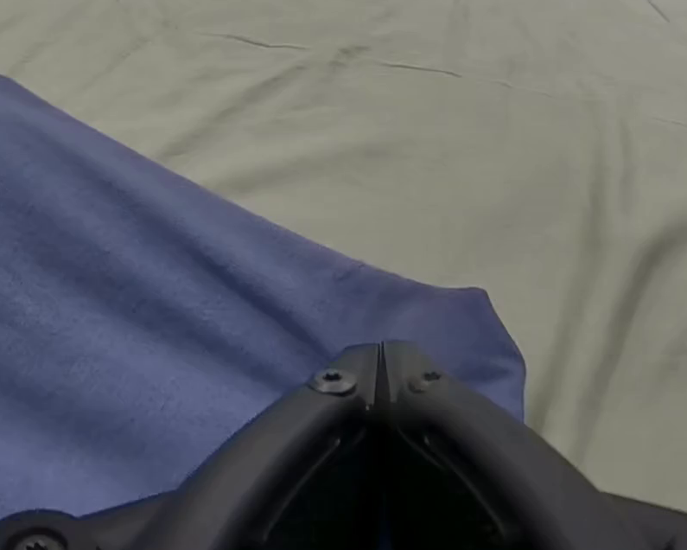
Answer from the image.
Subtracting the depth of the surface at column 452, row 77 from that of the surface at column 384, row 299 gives -125 millimetres.
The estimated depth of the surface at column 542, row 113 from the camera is 263 millimetres.
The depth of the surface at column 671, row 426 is 136 millimetres.
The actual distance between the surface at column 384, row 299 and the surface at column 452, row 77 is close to 189 millimetres.
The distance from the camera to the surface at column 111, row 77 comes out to 256 millimetres.
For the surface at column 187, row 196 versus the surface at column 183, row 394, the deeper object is the surface at column 187, row 196.
